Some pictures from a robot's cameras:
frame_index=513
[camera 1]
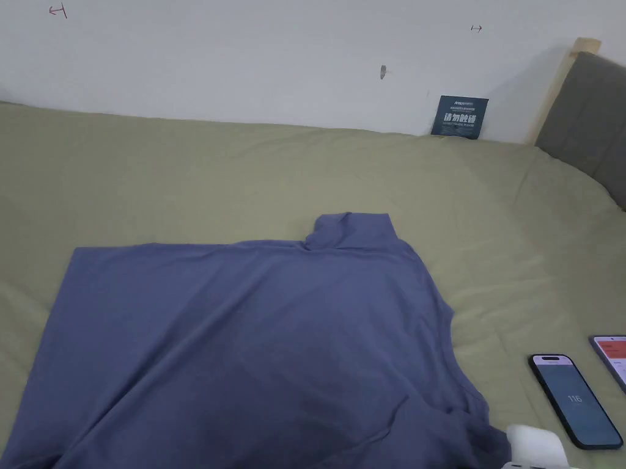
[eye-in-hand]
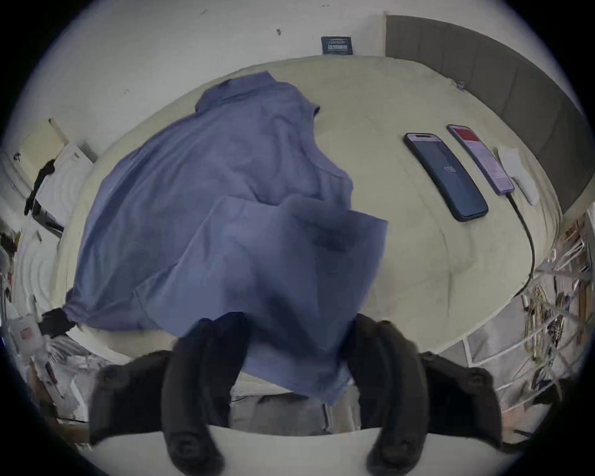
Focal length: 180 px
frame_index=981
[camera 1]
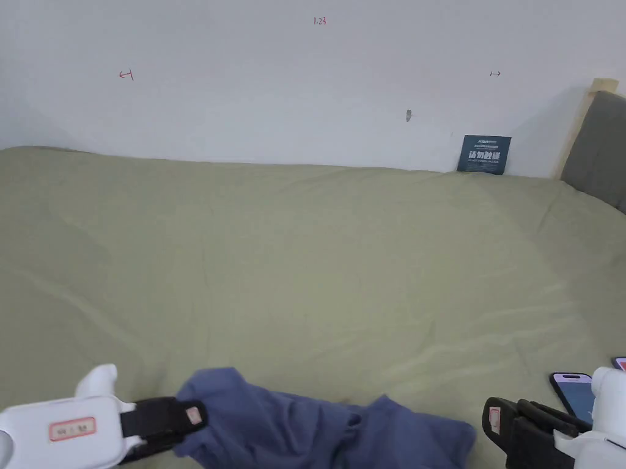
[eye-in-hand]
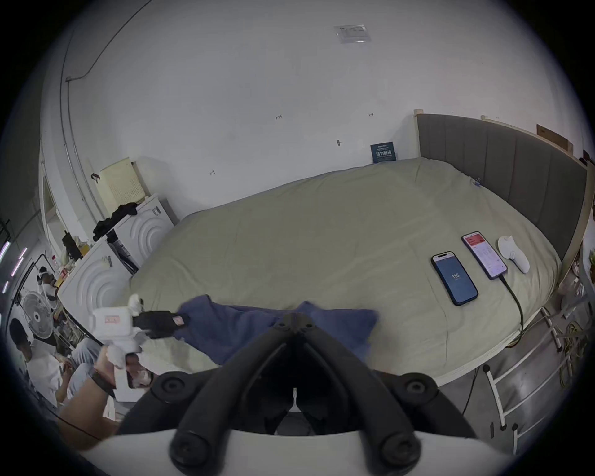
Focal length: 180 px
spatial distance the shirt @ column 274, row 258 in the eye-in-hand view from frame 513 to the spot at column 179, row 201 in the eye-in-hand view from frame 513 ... 14.8 cm
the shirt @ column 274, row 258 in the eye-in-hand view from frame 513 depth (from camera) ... 17.4 cm
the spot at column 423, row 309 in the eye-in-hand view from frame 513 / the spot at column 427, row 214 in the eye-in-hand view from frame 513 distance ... 9.5 cm
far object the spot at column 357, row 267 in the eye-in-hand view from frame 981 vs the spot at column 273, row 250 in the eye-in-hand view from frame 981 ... the spot at column 273, row 250 in the eye-in-hand view from frame 981
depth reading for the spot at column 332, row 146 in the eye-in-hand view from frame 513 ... 20.0 cm
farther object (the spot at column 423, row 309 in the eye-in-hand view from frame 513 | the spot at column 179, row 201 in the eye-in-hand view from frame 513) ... the spot at column 179, row 201 in the eye-in-hand view from frame 513
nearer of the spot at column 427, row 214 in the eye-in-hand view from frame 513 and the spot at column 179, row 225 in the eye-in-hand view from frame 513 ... the spot at column 427, row 214 in the eye-in-hand view from frame 513
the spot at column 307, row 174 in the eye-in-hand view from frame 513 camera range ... 18.0 cm
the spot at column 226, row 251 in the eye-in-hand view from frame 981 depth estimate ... 67.6 cm
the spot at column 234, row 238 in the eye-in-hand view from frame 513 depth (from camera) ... 19.4 cm
